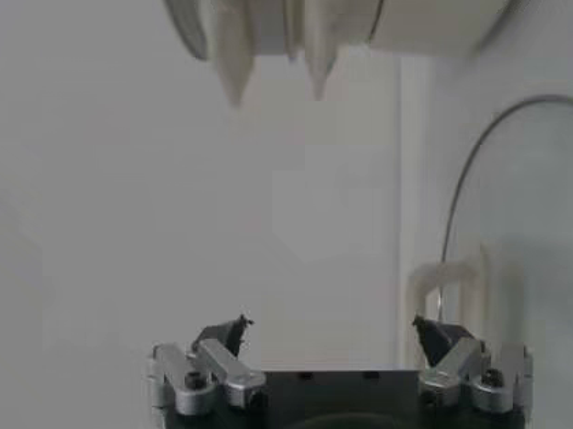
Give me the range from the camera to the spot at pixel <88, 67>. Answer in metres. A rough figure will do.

About 0.62 m.

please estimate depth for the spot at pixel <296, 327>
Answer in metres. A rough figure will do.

About 0.62 m.

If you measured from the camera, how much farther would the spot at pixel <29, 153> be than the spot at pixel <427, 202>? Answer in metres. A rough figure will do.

About 0.14 m.

